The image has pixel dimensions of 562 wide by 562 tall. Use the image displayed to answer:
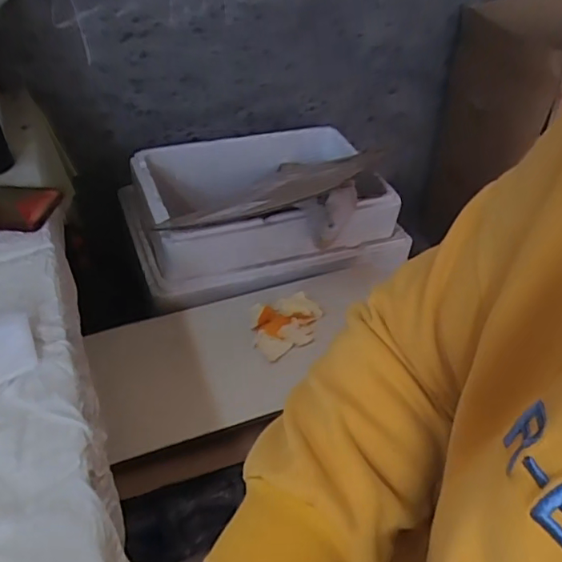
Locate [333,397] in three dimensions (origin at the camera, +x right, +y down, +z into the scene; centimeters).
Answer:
(3.1, 7.0, 31.5)

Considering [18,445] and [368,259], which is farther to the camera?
[368,259]

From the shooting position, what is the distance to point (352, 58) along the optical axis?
1.006 m

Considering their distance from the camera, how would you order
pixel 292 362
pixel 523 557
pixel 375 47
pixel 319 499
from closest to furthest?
pixel 523 557 < pixel 319 499 < pixel 292 362 < pixel 375 47

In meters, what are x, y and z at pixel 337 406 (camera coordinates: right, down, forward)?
(0.033, 0.074, 0.310)

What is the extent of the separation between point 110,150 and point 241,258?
1.119 feet

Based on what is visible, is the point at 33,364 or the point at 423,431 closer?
the point at 423,431

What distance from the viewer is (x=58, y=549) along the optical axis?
34.5 centimetres

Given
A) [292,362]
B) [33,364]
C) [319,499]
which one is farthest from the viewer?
[292,362]

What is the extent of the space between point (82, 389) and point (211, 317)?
1.260ft

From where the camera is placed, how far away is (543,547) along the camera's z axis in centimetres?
16.8

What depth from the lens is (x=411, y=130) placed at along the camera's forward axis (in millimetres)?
1214

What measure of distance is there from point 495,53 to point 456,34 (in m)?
0.104

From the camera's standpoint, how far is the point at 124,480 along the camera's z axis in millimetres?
619

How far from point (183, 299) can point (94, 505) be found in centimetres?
48.2

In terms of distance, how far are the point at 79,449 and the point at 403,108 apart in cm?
101.9

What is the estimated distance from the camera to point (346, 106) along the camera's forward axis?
1.107 m

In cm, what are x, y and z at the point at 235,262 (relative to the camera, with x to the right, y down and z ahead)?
(-7.4, -3.0, 86.4)

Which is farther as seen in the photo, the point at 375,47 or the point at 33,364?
the point at 375,47

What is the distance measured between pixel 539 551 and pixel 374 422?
141 millimetres

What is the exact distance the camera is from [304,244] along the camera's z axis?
893 mm

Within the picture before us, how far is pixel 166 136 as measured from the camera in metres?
1.012

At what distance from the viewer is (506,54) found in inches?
41.64
